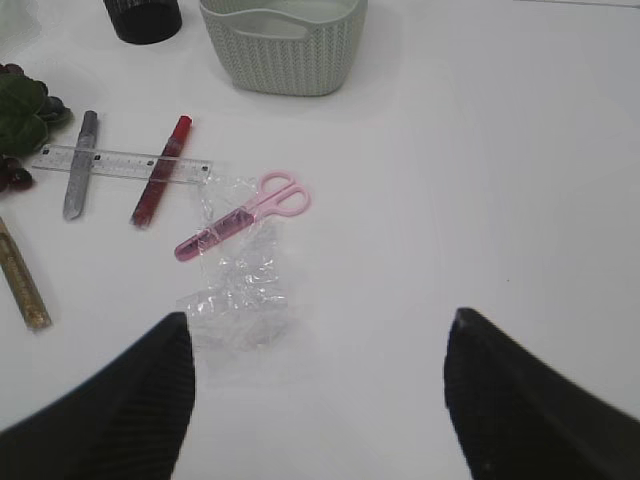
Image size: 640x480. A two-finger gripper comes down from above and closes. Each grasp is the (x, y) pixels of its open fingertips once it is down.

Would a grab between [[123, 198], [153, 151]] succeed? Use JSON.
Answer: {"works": true}

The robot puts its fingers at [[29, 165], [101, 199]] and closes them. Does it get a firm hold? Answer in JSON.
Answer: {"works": false, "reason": "blocked"}

